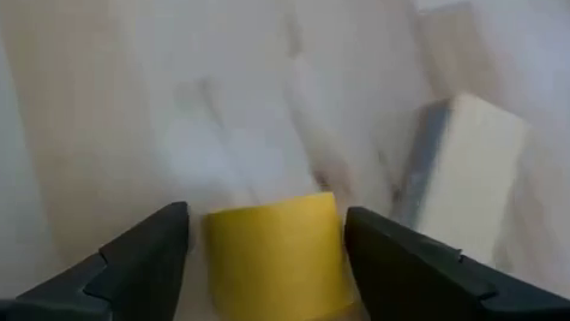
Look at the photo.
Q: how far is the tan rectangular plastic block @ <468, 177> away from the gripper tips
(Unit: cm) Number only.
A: 5.6
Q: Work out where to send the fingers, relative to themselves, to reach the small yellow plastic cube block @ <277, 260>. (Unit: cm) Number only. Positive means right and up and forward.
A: +0.0, +0.0, -1.7
